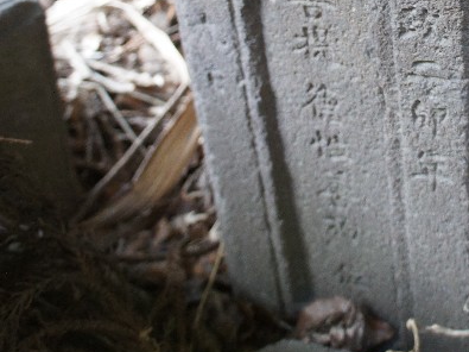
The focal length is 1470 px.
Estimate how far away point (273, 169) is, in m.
1.143
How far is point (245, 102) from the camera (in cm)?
112.0
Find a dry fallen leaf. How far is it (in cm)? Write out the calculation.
Location: (341, 325)
Endpoints: (297, 318), (394, 333)
Span in pixels = √((394 − 297)² + (333 − 318)²) = 98 px
True span ≈ 7.8 cm
Distance = focal length × true span / span in pixels = 1470 × 7.8 / 98 = 117.0 cm
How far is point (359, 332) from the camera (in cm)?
115.2
